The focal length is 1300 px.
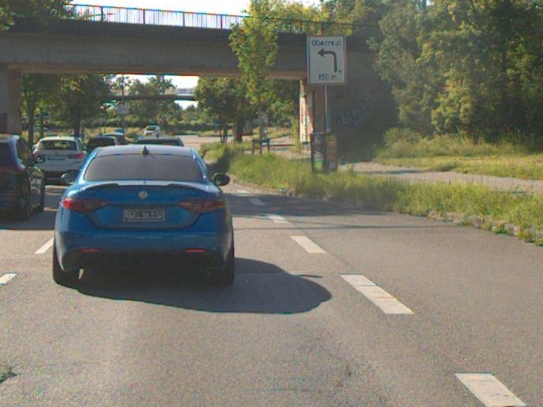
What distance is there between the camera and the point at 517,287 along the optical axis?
13.6m

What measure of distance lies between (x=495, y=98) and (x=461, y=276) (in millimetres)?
45190

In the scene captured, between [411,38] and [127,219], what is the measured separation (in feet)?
179

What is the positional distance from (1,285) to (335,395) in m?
6.24

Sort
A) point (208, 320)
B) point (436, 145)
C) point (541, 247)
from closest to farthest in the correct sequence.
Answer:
point (208, 320)
point (541, 247)
point (436, 145)

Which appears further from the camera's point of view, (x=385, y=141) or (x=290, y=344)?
(x=385, y=141)

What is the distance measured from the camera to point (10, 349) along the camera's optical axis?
9.43 metres

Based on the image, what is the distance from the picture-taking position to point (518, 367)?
9.04 meters

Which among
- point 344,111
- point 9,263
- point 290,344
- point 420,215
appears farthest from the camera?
point 344,111

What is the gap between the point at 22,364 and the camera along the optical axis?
8.93m

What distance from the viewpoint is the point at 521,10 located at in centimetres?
5747

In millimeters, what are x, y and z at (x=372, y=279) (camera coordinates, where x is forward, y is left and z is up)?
(14269, -1085, -780)

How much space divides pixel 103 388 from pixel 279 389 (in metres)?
1.10

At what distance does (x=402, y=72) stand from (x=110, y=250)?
52.1m

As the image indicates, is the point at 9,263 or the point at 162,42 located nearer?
the point at 9,263

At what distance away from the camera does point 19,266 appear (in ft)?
51.0

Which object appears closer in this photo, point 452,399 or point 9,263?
point 452,399

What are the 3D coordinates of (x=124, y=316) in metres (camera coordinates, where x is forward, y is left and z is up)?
(11.17, 1.26, -0.92)

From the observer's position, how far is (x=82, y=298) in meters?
12.6

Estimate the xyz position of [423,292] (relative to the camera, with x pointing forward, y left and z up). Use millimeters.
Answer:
(13014, -1500, -837)

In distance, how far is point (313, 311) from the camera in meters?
11.8

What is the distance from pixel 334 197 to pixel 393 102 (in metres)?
35.9

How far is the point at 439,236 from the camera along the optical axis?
795 inches
